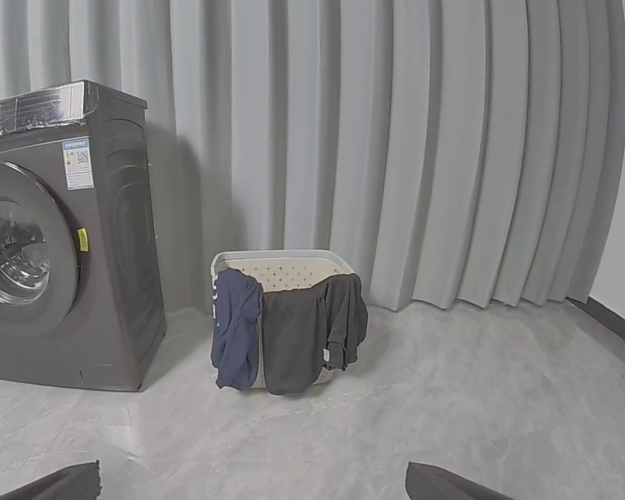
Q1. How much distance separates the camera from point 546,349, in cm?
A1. 125.2cm

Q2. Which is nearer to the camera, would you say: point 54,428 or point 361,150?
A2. point 54,428

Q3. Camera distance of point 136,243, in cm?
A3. 85.7cm

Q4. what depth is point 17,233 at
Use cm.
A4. 71.3cm

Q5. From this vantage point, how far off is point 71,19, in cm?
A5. 93.7cm

